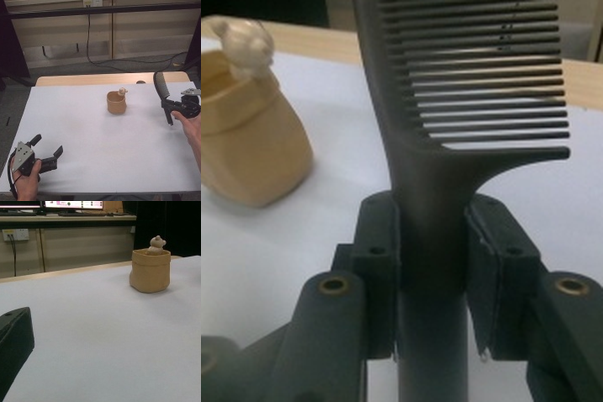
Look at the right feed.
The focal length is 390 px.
Question: Report the depth value at the spot at (429, 68).
Answer: That's 0.08 metres.

Question: Report the depth value at the comb at (480, 75).
Answer: That's 0.08 metres.

Question: Report the depth value at the cup at (235, 139).
Answer: That's 0.21 metres.

Question: Report the depth value at the spot at (244, 212).
Answer: That's 0.25 metres.

Question: Report the depth value at the spot at (205, 203).
Answer: That's 0.26 metres.

Question: Report the depth value at the spot at (441, 182).
Answer: That's 0.08 metres.

Question: Verify: the spot at (285, 214) has smaller depth from the camera than the spot at (289, 8). Answer yes or no.
Answer: Yes.

